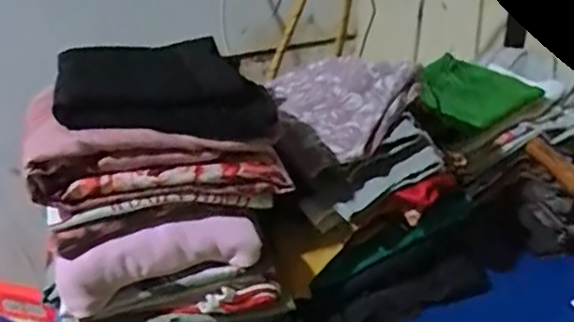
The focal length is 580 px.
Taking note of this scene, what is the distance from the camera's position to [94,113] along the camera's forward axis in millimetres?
560

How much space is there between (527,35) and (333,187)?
0.61 meters

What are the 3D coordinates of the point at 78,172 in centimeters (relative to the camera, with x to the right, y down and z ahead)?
(-18.3, 1.0, 51.2)

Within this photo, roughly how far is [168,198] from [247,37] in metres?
0.98

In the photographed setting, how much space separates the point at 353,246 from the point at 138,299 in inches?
9.54

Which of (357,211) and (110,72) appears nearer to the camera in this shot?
(110,72)

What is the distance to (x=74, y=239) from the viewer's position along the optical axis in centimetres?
53.4

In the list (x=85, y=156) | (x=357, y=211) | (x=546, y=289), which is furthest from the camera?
(x=546, y=289)

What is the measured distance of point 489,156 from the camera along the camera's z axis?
34.32 inches

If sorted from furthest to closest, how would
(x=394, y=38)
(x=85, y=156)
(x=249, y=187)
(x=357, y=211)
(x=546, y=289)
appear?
1. (x=394, y=38)
2. (x=546, y=289)
3. (x=357, y=211)
4. (x=249, y=187)
5. (x=85, y=156)

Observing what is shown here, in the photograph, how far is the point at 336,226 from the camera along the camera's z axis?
2.163ft

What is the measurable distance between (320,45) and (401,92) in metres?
0.85

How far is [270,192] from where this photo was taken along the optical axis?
1.902ft

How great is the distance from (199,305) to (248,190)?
127mm

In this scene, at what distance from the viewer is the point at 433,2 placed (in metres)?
1.24

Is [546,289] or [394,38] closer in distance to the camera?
[546,289]

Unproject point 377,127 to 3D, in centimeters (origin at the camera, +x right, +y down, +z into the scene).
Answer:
(10.3, -3.8, 66.1)

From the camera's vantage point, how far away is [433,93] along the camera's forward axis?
892 mm

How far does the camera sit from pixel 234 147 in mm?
557

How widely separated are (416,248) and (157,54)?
377 millimetres

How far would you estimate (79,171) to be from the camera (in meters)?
0.51

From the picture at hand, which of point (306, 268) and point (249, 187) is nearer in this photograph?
point (249, 187)

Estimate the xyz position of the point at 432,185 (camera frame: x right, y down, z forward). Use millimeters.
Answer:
(164, 28, 655)
